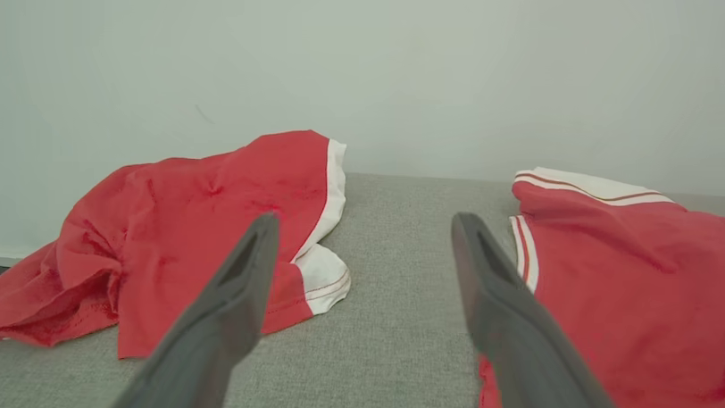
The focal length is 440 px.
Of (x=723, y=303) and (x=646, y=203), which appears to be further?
(x=646, y=203)

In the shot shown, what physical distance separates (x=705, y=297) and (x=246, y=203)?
34.8 cm

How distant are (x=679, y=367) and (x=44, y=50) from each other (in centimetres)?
80.5

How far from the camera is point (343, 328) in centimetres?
26.5

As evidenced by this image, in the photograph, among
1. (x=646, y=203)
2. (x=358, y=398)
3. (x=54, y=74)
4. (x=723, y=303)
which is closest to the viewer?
(x=358, y=398)

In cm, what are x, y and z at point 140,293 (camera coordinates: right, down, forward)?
(-14.5, 5.9, 27.9)

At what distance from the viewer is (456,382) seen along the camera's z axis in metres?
0.232

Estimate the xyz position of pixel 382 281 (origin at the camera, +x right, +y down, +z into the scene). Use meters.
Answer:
(0.015, 0.055, 0.303)

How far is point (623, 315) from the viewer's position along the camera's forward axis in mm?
265

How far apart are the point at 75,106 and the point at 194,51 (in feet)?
0.706

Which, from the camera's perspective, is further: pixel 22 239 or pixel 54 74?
pixel 22 239

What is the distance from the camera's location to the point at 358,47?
583 mm

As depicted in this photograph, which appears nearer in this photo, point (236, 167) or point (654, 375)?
point (654, 375)

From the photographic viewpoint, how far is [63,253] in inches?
11.53

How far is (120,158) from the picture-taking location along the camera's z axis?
672 millimetres

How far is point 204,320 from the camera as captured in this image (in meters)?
0.076

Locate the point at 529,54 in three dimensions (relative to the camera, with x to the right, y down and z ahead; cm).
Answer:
(22.0, -19.7, 56.9)

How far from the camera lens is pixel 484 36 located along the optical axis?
564 millimetres

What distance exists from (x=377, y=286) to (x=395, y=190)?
158 millimetres

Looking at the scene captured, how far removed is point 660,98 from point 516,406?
65.5cm

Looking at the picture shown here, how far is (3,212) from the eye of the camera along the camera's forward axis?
0.731 m

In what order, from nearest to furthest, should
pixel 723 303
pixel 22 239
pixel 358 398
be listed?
pixel 358 398 → pixel 723 303 → pixel 22 239

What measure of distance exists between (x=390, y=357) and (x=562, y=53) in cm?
49.3
